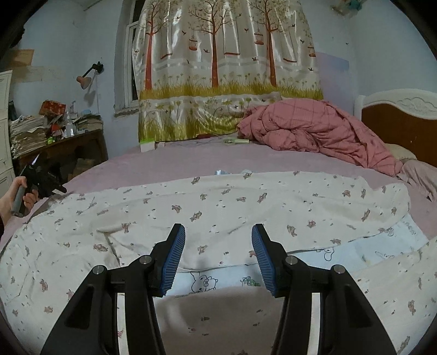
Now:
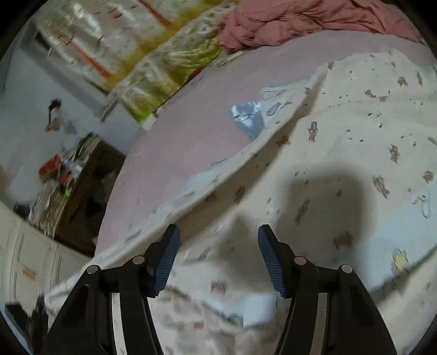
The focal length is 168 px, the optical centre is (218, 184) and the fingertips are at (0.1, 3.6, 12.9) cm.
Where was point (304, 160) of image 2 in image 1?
[249, 211]
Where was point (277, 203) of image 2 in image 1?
[218, 228]
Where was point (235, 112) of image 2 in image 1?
[218, 173]
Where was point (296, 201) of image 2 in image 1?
[232, 227]
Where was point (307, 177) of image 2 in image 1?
[246, 220]
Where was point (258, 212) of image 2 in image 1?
[203, 230]
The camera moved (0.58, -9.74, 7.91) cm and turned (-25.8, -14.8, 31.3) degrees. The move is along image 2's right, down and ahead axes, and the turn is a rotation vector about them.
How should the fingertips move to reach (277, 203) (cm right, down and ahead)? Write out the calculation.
In image 1: (218, 228)
Lens distortion: small
Corrected for the turn = (218, 228) rotated by (25.8, 14.8, -31.3) degrees = (264, 136)
Shift in y = 136 − 203 = -67 px
Pixels from centre = 136 − 184 = -48 px
Depth = (focal length × move down − pixels from centre × move ahead) / shift = (168 × (-9.74) − (-48) × 7.91) / (-67) = (-1636.32 − (-379.68)) / (-67) = -1256.64 / (-67) = 18.8 cm
Right of the camera ≈ 6.9 cm
Down from the camera ≈ 2.2 cm
From the fingertips = (right, down, depth) − fingertips = (6.9, 2.2, 18.8) − (0.1, 3.6, 12.9) = (6.8, -1.4, 5.9) cm
If I closed now, would that point be between the fingertips? no
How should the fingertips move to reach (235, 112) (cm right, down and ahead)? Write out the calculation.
In image 1: (218, 173)
Lens distortion: too large to triangulate
Depth ≈ 31.7 cm
Right of the camera ≈ 3.4 cm
Down from the camera ≈ -14.7 cm
From the fingertips = (right, down, depth) − fingertips = (3.4, -14.7, 31.7) − (0.1, 3.6, 12.9) = (3.3, -18.3, 18.8) cm
If I closed now, would that point be between the fingertips? no
